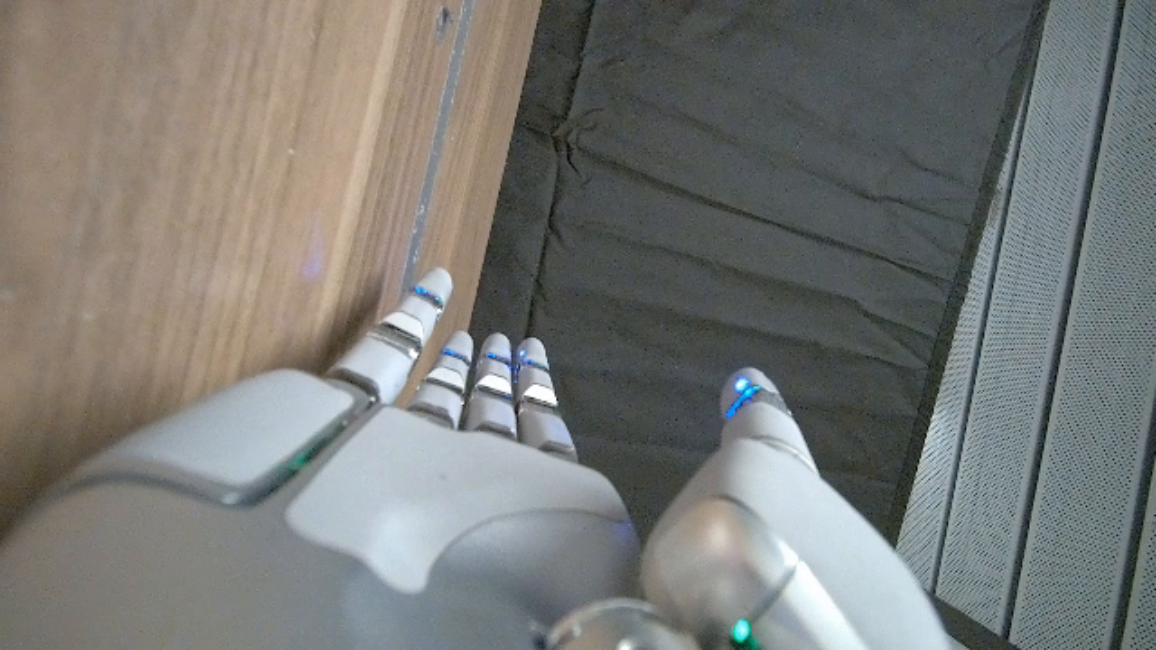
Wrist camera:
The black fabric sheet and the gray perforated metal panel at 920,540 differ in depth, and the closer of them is the black fabric sheet.
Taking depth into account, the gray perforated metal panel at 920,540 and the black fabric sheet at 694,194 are 1535 mm apart.
